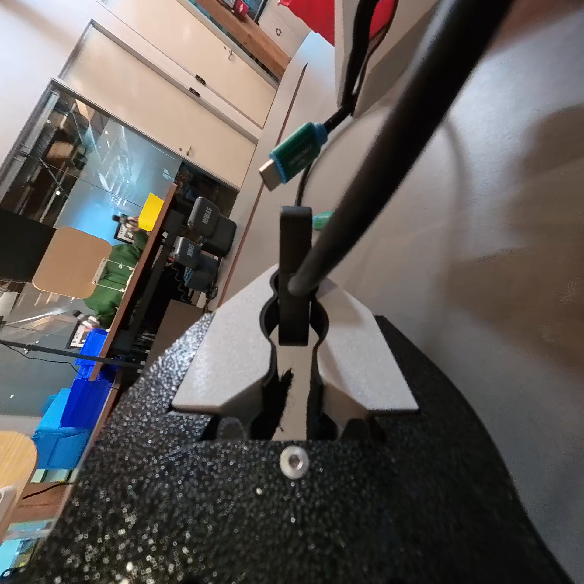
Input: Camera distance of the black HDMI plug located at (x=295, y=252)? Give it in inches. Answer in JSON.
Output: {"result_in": 3.9}
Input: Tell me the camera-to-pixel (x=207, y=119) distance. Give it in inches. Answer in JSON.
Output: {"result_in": 151.1}
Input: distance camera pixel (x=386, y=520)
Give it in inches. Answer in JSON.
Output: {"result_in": 1.7}
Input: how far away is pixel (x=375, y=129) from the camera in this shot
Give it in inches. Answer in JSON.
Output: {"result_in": 8.7}
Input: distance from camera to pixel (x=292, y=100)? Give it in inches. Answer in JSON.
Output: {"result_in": 19.6}
